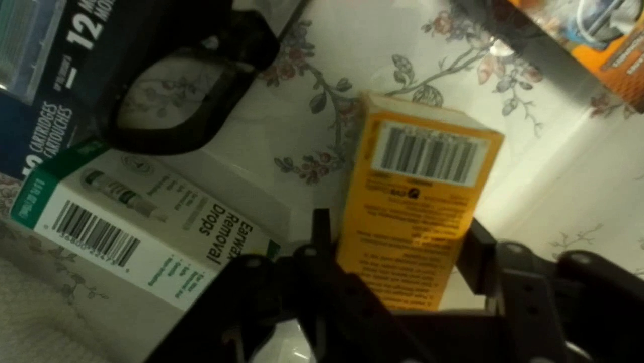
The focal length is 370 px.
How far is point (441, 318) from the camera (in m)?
0.094
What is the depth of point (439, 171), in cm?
13.1
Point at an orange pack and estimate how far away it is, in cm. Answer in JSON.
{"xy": [611, 60], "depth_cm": 13.7}
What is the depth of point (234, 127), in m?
0.172
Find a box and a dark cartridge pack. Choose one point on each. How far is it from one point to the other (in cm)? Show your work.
Box: pixel (418, 211), depth ~ 13.7 cm
Dark cartridge pack: pixel (55, 75), depth ~ 14.4 cm
Gap in the image plane ~ 14.9 cm
Depth gap = 14.4 - 13.7 = 0.7 cm
Total distance = sqrt(gap in the image plane**2 + depth gap**2) = sqrt(14.9**2 + 0.7**2) = 14.9 cm
